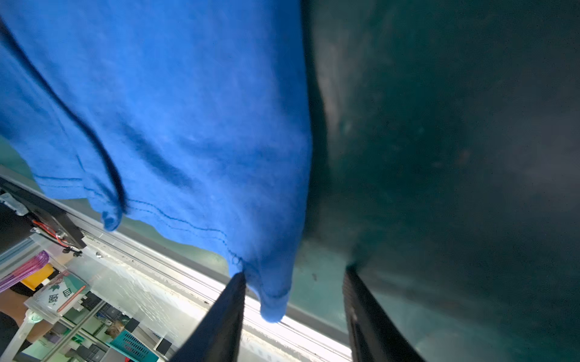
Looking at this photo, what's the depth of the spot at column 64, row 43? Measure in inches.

Its depth is about 2.7 inches.

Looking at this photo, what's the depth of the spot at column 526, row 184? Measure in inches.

Its depth is about 2.0 inches.

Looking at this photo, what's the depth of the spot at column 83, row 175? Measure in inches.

Its depth is about 5.0 inches.

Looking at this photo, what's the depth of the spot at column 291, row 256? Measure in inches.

Its depth is about 3.2 inches.

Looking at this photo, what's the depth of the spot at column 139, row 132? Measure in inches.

Its depth is about 3.1 inches.

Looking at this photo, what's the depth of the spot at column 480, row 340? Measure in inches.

Its depth is about 3.4 inches.

